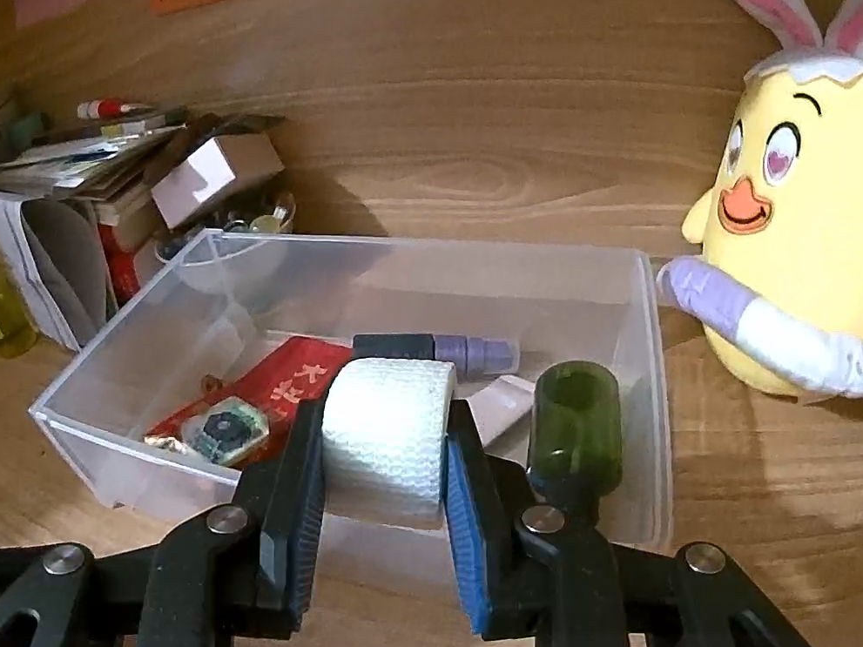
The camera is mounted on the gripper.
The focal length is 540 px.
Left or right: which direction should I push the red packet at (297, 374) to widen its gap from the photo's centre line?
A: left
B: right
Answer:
A
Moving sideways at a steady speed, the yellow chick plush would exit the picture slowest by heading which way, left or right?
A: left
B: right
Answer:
A
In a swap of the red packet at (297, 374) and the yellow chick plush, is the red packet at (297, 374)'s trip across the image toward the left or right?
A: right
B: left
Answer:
A
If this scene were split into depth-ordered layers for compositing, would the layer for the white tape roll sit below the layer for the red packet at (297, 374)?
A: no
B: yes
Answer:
A
